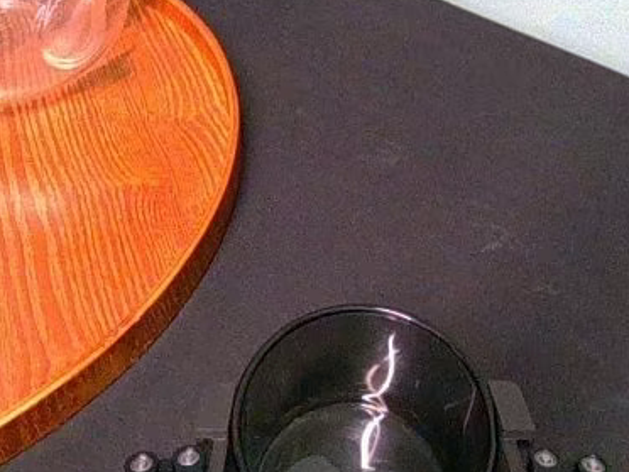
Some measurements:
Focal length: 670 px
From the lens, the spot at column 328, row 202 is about 29 centimeters away.
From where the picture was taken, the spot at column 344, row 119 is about 33 centimeters away.
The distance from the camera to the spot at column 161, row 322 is 25 centimeters.
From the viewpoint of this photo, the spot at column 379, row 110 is 33 centimeters away.
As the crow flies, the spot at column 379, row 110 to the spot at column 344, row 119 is 2 centimeters.
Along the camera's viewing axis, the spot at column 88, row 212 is 28 centimeters out.
